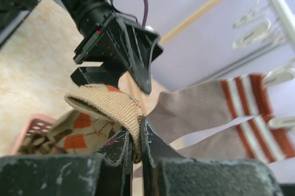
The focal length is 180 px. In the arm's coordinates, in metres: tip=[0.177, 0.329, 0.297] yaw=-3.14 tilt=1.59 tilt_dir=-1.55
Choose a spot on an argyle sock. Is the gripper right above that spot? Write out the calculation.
Argyle sock: at (105, 104)
Where the gripper would land: (5, 186)
Gap right in the picture: about -0.038 m (measured parallel to the ground, though from here the point appears right of the landing spot)
Gap up in the picture: about -0.010 m (measured parallel to the ground, though from here the point appears above the landing spot)
Picture right, in the arm's axes = (cos(yaw), sin(yaw)) = (cos(-3.14), sin(-3.14)) = (-1.000, -0.002)
Picture up, in the arm's axes = (-sin(yaw), cos(yaw)) = (0.002, -1.000)
Move = gap right * picture right + gap up * picture up = -0.038 * (-1.000, -0.002) + (-0.010) * (0.002, -1.000) = (0.038, 0.010) m
Target = tip + move = (0.177, 0.329) + (0.038, 0.010) = (0.215, 0.339) m
Length of the move = sqrt(0.038^2 + 0.010^2) = 0.039 m
Lined up (within 0.02 m)? 0.039 >= 0.02, so no
